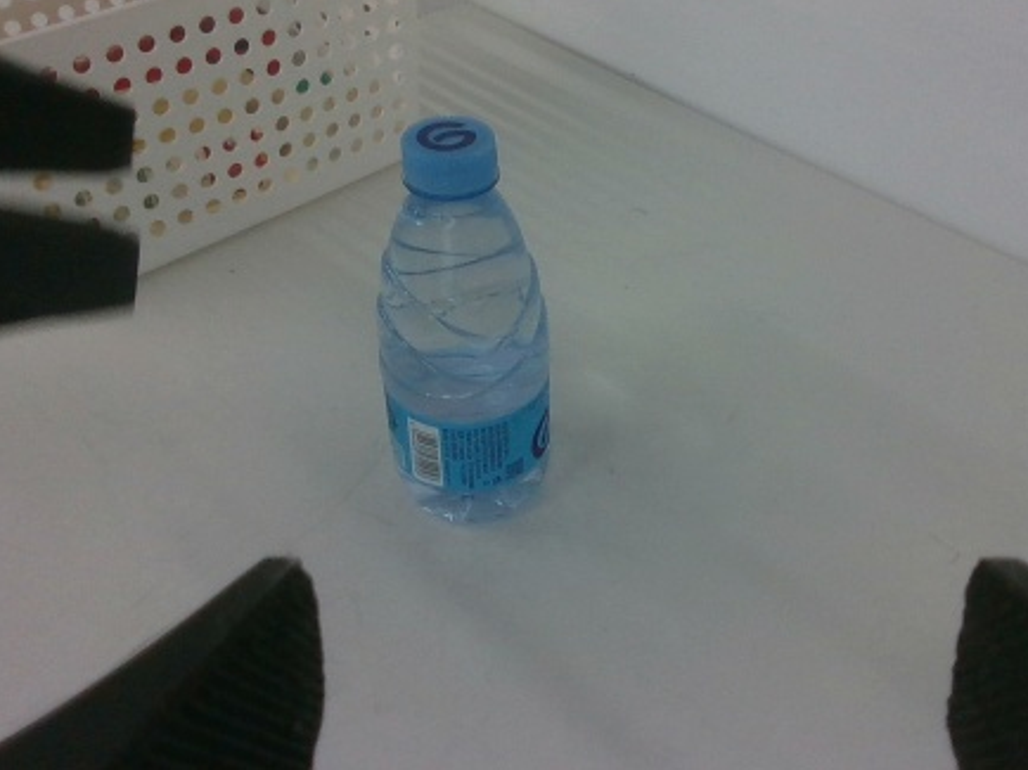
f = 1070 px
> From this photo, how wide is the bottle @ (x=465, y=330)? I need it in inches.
2.4
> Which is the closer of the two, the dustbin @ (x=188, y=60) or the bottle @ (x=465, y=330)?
bottle
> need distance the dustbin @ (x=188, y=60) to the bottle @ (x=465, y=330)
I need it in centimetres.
23.2
